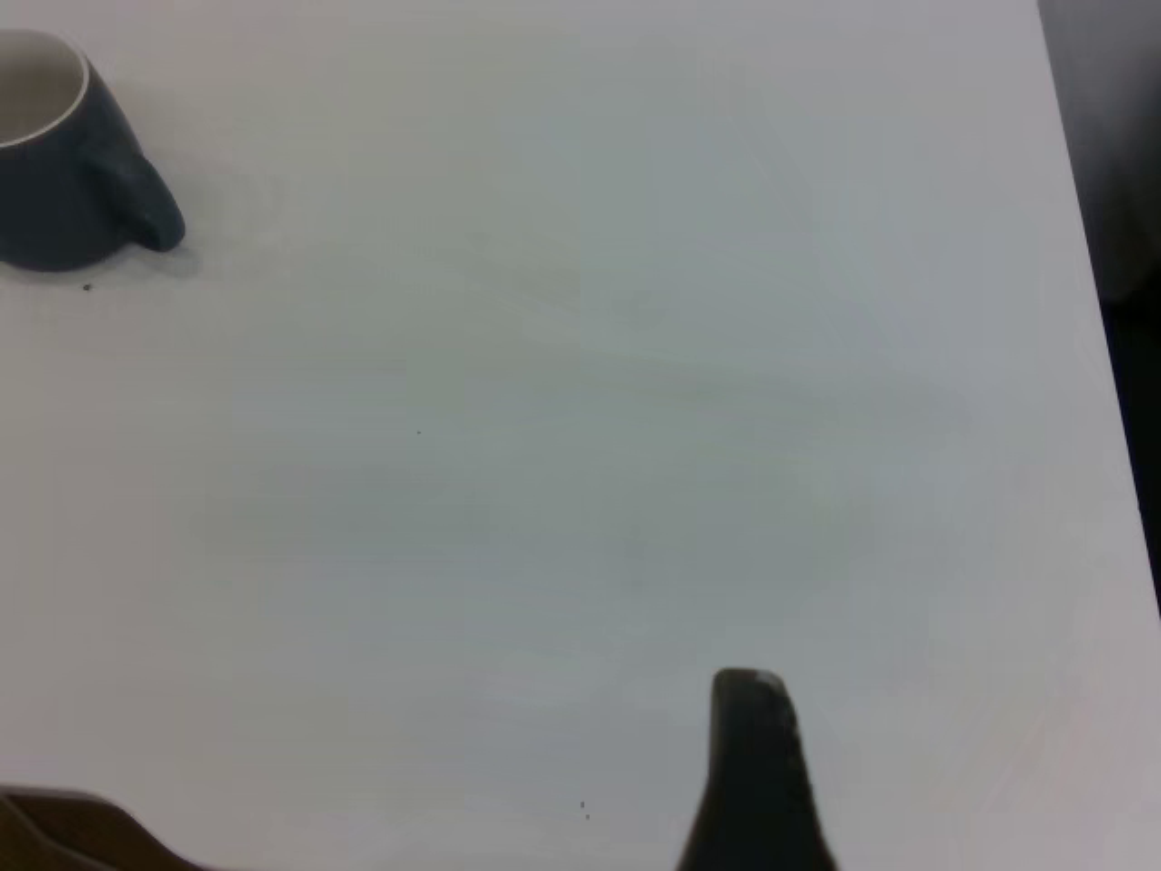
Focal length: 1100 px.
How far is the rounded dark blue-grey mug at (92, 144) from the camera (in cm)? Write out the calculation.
Real size ~ 9.5 cm
Edges: (92, 64), (92, 262)
Size in pixels = 262 - 64 = 198 px
Depth = focal length * real size / size in pixels = 1100 * 9.5 / 198 = 52.8 cm
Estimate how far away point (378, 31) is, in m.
0.64
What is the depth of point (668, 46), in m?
0.64
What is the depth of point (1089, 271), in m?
0.57
